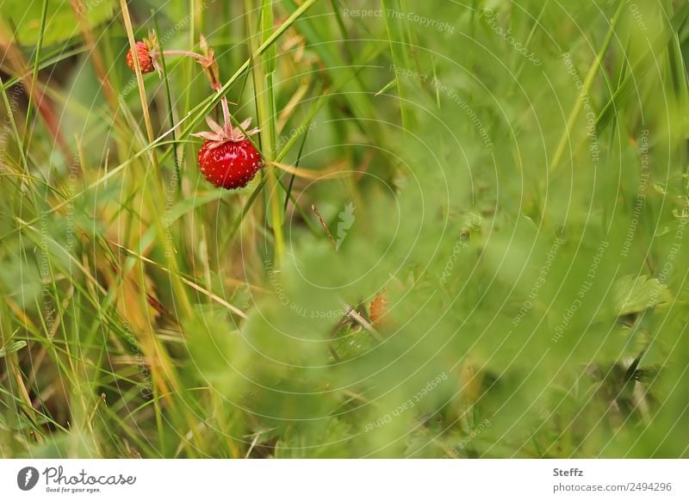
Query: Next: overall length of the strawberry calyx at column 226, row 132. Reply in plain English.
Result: Looks like 1.4 centimetres.
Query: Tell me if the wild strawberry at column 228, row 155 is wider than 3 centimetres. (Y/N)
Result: N
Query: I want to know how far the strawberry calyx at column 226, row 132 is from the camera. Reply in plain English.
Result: 18.2 centimetres or so.
